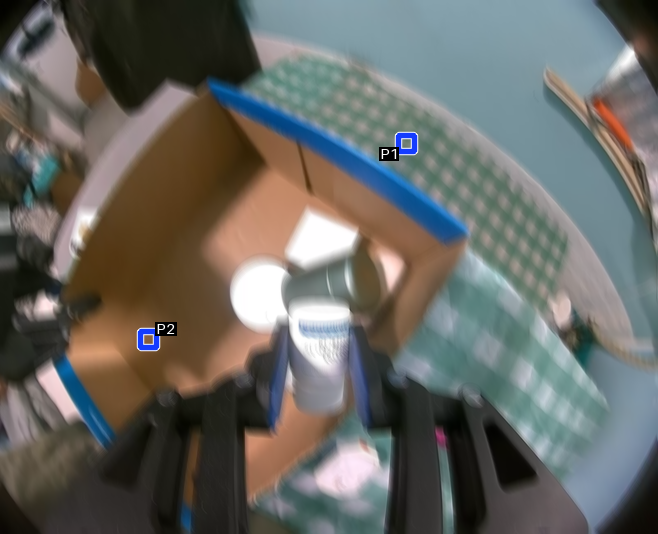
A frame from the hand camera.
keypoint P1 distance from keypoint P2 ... 69 cm
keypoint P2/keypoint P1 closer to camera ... Keypoint P2
